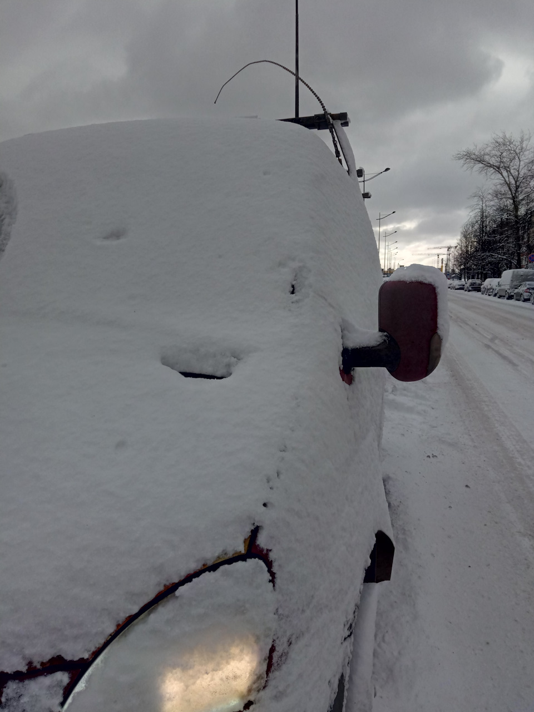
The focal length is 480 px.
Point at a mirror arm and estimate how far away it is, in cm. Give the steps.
Position in the image: (372, 355)
Endpoints: (342, 361), (399, 350)
Size in pixels = √((399 - 342)² + (361 - 350)²) = 58 px
True size ≈ 15.7 cm
Depth = focal length · true size / size in pixels = 480 · 15.7 / 58 = 129.9 cm
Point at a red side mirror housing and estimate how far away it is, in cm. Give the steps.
Position in the image: (402, 327)
Endpoints: (350, 383), (442, 275)
Size in pixels = √((442 - 350)² + (383 - 275)²) = 142 px
True size ≈ 36.8 cm
Depth = focal length · true size / size in pixels = 480 · 36.8 / 142 = 124.4 cm
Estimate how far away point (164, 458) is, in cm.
100.4
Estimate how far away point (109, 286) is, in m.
1.398
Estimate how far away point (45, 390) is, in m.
1.168
